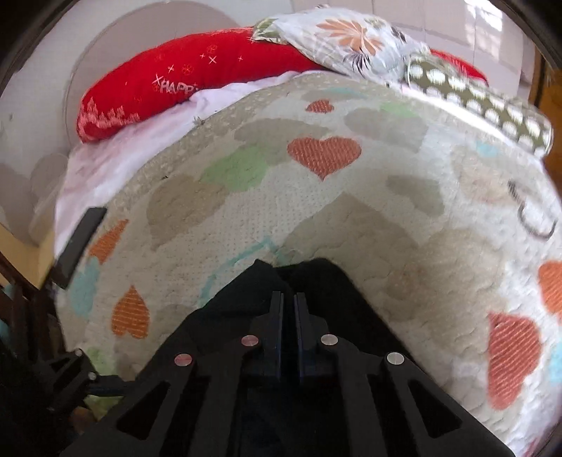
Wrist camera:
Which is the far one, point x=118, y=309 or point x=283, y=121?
It's point x=283, y=121.
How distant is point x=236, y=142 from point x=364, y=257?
Just about 0.246m.
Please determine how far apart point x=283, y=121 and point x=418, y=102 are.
0.296m or so.
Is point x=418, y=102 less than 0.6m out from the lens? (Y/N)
Y
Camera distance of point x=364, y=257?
Looks like 0.162m.
